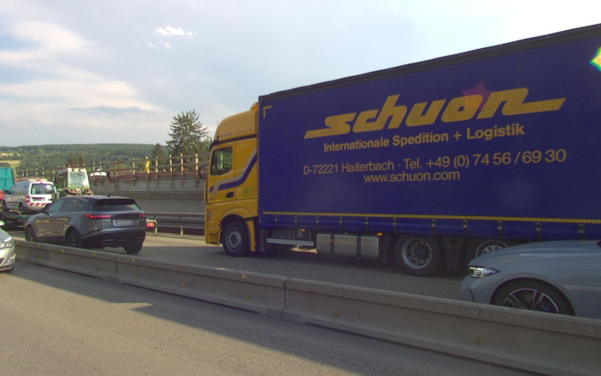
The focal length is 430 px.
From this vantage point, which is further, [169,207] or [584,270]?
[169,207]

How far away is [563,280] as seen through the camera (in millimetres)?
4366

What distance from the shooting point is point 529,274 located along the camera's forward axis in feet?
14.8

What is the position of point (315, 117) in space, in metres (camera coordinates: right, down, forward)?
(0.31, -1.53, 9.63)

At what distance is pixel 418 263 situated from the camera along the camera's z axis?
8.35m

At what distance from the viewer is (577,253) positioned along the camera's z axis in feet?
14.6

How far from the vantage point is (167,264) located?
10.0 m

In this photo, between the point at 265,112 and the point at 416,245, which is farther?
the point at 265,112

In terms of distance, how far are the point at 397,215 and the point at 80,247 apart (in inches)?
299

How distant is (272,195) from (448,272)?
4.30 metres

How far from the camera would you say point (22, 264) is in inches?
391

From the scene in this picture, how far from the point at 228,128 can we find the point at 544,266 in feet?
28.0

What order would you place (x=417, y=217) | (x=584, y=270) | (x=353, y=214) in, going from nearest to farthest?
(x=584, y=270) → (x=417, y=217) → (x=353, y=214)

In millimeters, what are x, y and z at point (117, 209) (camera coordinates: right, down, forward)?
(-4969, 573, 11148)

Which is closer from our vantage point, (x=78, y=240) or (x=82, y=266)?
(x=82, y=266)

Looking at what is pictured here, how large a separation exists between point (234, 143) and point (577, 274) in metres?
8.44

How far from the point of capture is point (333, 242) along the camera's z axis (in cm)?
943

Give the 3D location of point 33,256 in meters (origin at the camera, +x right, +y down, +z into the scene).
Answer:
(-6.54, 1.63, 9.79)

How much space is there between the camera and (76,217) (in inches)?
408

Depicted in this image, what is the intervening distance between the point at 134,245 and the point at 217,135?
3642mm

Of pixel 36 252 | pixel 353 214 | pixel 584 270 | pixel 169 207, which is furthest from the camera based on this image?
pixel 169 207

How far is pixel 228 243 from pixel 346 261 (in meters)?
3.32

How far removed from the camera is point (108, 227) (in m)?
9.96
